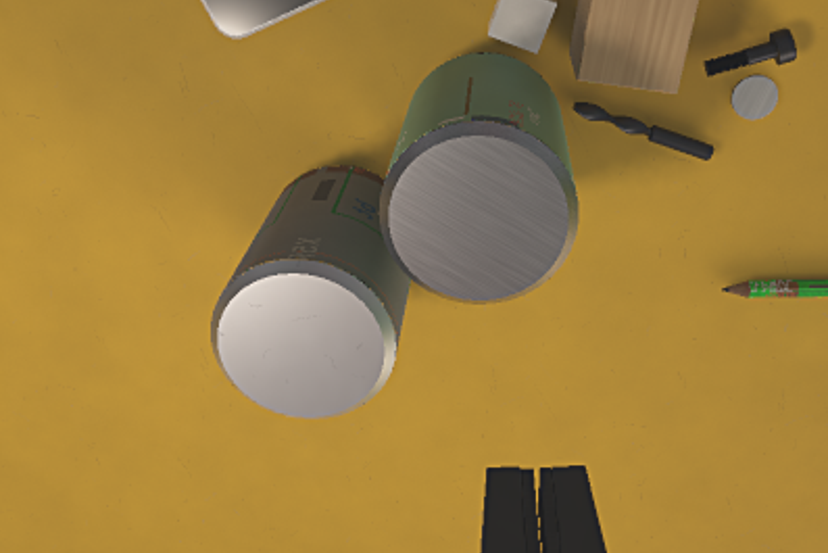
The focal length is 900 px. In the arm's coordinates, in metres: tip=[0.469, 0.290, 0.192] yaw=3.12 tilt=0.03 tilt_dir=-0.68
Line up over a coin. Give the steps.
Coin: at (753, 97)
Going straight down, the gripper lands at: (520, 169)
Gap right in the image: about 0.109 m
Gap up in the image: about -0.007 m (as if seen from straight overhead; perspective puts the point's pixel above the landing spot)
Image right, in the arm's axes = (cos(yaw), sin(yaw)) = (cos(3.12), sin(3.12)) = (-1.000, 0.022)
Image up, in the arm's axes = (-sin(yaw), cos(yaw)) = (-0.022, -1.000)
Move = gap right * image right + gap up * image up = 0.109 * (-1.000, 0.022) + (-0.007) * (-0.022, -1.000) = (-0.109, 0.009) m
Goal = tip + move = (0.469, 0.290) + (-0.109, 0.009) = (0.360, 0.299) m
Length of the move = sqrt((-0.109)^2 + 0.009^2) = 0.109 m
Lined up already (within 0.02 m)? 0.109 >= 0.02, so no
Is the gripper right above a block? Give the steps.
Block: at (522, 15)
Going straight down, the gripper lands at: (520, 169)
Gap right in the image: about 0.002 m
Gap up in the image: about 0.037 m
Image right, in the arm's axes = (cos(yaw), sin(yaw)) = (cos(3.12), sin(3.12)) = (-1.000, 0.022)
Image up, in the arm's axes = (-sin(yaw), cos(yaw)) = (-0.022, -1.000)
Move = gap right * image right + gap up * image up = 0.002 * (-1.000, 0.022) + 0.037 * (-0.022, -1.000) = (-0.003, -0.037) m
Goal = tip + move = (0.469, 0.290) + (-0.003, -0.037) = (0.466, 0.253) m
Length of the move = sqrt((-0.003)^2 + (-0.037)^2) = 0.037 m
Lined up (within 0.02 m)? 0.037 >= 0.02, so no
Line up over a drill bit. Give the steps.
Drill bit: at (649, 132)
Going straight down, the gripper lands at: (520, 169)
Gap right in the image: about 0.061 m
Gap up in the image: about -0.022 m (as if seen from straight overhead; perspective puts the point's pixel above the landing spot)
Image right, in the arm's axes = (cos(yaw), sin(yaw)) = (cos(3.12), sin(3.12)) = (-1.000, 0.022)
Image up, in the arm's axes = (-sin(yaw), cos(yaw)) = (-0.022, -1.000)
Move = gap right * image right + gap up * image up = 0.061 * (-1.000, 0.022) + (-0.022) * (-0.022, -1.000) = (-0.061, 0.023) m
Goal = tip + move = (0.469, 0.290) + (-0.061, 0.023) = (0.408, 0.313) m
Length of the move = sqrt((-0.061)^2 + 0.023^2) = 0.065 m
Lined up already (within 0.02 m)? 0.065 >= 0.02, so no
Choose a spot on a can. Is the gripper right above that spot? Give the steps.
Can: at (480, 182)
Going straight down, the gripper lands at: (520, 169)
Gap right in the image: about -0.015 m
Gap up in the image: about -0.004 m
Image right, in the arm's axes = (cos(yaw), sin(yaw)) = (cos(3.12), sin(3.12)) = (-1.000, 0.022)
Image up, in the arm's axes = (-sin(yaw), cos(yaw)) = (-0.022, -1.000)
Move = gap right * image right + gap up * image up = -0.015 * (-1.000, 0.022) + (-0.004) * (-0.022, -1.000) = (0.015, 0.004) m
Goal = tip + move = (0.469, 0.290) + (0.015, 0.004) = (0.484, 0.294) m
Length of the move = sqrt(0.015^2 + 0.004^2) = 0.016 m
Lined up (within 0.02 m)? 0.016 < 0.02, so yes
